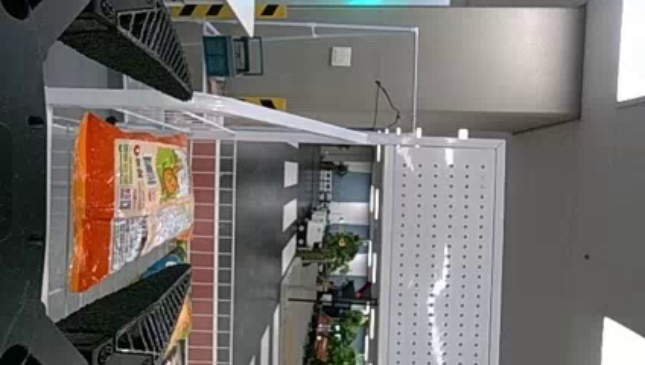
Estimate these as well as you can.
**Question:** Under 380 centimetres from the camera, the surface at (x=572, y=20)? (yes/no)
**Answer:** yes

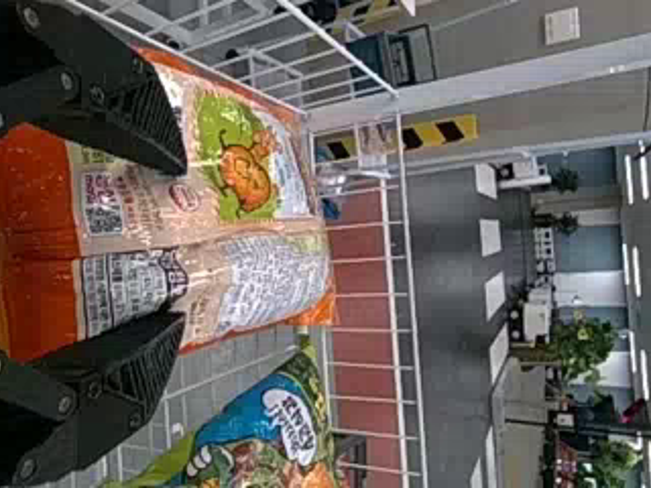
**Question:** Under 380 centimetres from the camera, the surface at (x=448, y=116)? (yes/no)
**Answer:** yes

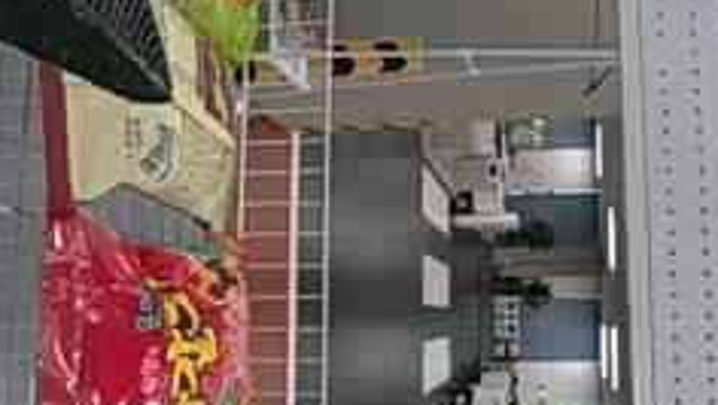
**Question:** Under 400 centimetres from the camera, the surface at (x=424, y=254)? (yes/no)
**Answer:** no

